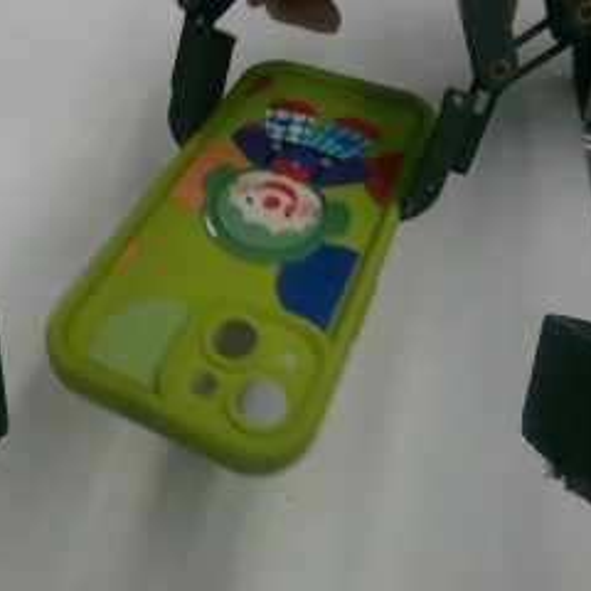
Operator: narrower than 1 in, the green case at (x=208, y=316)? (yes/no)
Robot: no
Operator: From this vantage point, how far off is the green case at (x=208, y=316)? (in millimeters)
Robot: I'd say 143 mm.
